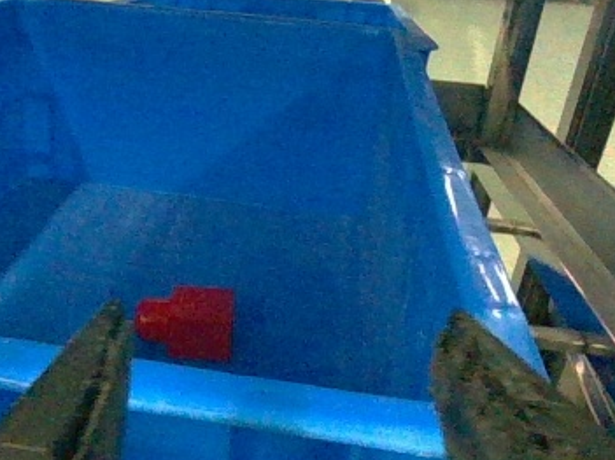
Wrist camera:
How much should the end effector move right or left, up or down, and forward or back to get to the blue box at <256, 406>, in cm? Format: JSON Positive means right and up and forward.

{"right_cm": -0.1, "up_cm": -4.7, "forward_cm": 2.6}

